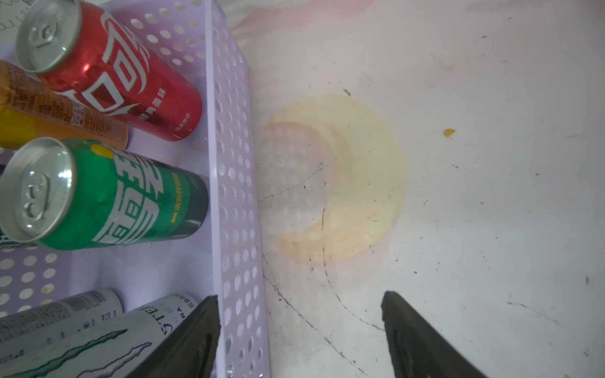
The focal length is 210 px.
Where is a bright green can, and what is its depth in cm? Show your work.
Pixel: (85, 194)
Endpoints: (102, 246), (106, 145)
Apparent size = √((106 − 102)² + (246 − 145)²) = 101 px
Physical size ≈ 6.2 cm
Depth = focal length × physical size / apparent size = 210 × 6.2 / 101 = 12.9 cm
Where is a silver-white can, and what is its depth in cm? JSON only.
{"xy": [101, 352], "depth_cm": 12.3}
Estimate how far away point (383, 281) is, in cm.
17.7
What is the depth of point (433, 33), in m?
0.20
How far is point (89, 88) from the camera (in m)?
0.15
